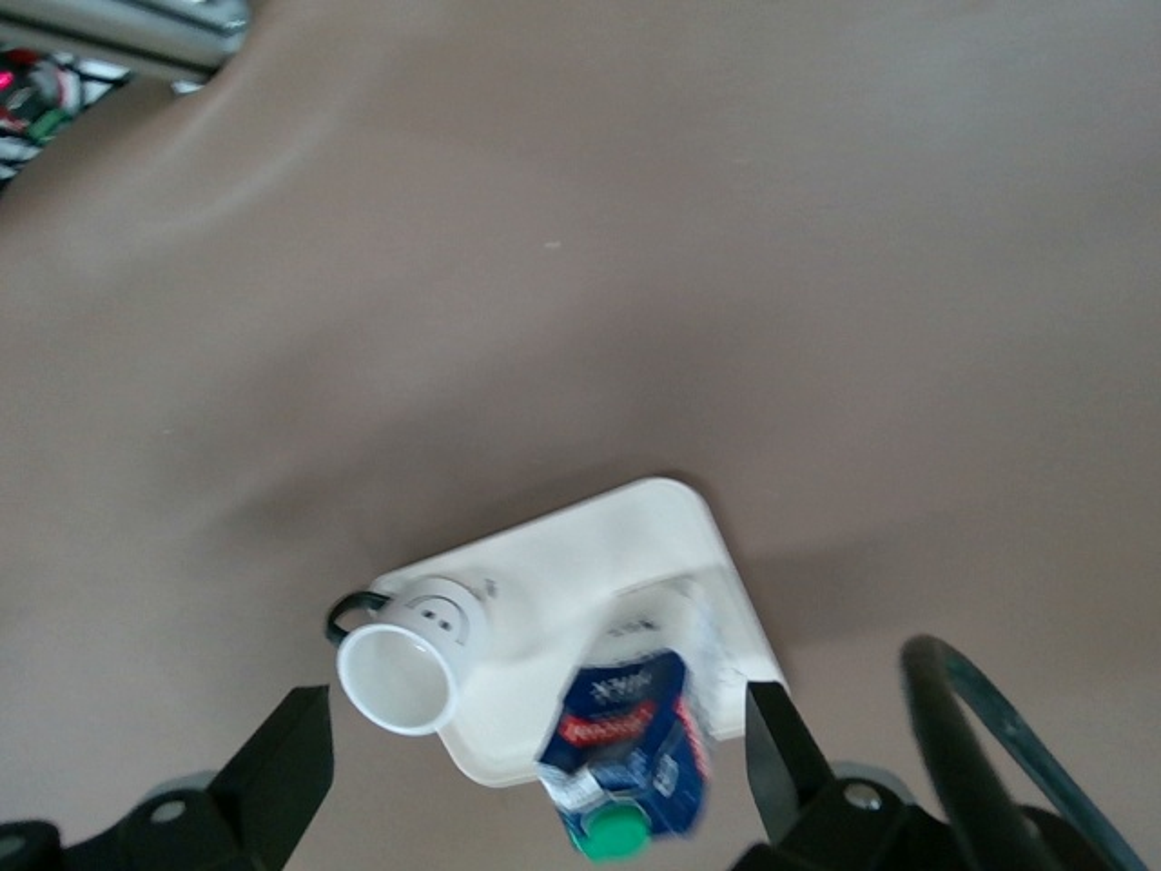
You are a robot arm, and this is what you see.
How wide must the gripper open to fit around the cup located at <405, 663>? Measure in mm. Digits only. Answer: 111
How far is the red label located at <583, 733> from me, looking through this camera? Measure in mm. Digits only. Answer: 360
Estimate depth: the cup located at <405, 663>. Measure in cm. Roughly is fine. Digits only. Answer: 55
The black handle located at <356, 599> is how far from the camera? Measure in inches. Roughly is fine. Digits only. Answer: 24
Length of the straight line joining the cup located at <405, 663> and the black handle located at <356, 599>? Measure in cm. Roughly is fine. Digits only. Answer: 9
